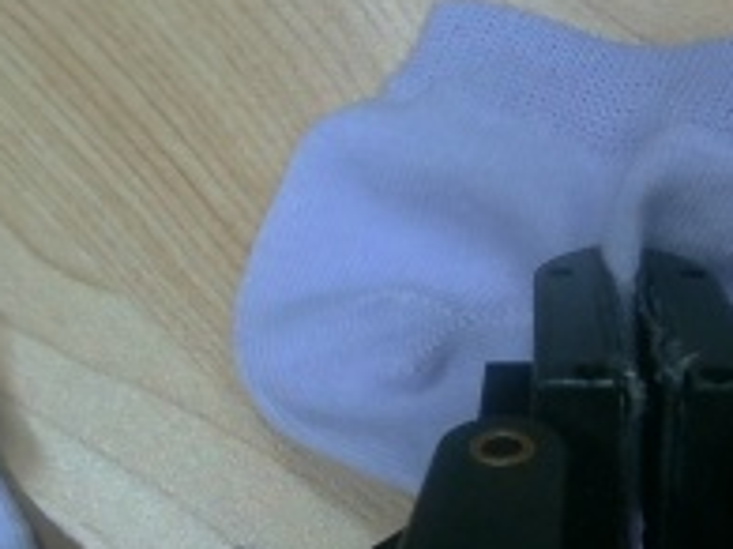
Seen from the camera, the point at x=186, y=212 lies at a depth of 5.1 in.
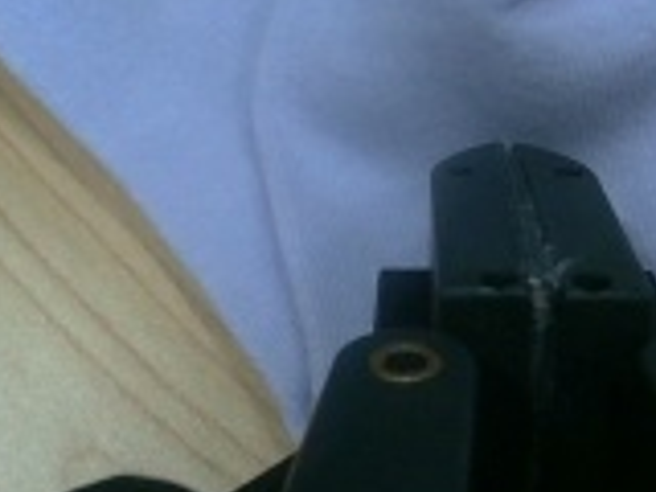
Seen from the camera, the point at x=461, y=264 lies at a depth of 3.1 in.
